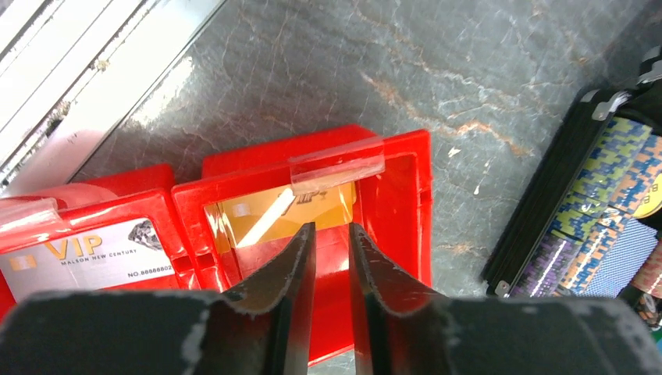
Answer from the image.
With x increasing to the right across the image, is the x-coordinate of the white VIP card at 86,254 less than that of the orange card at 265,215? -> yes
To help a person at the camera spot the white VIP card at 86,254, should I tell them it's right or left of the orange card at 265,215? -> left
